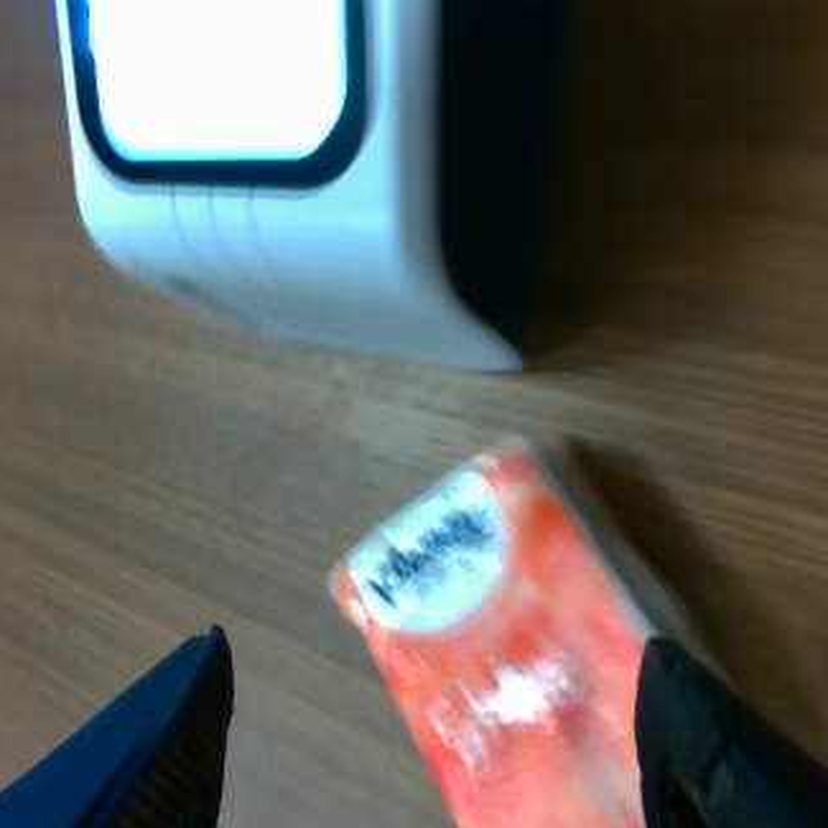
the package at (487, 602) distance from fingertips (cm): 6.2
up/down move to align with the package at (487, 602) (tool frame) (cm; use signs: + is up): -3.3
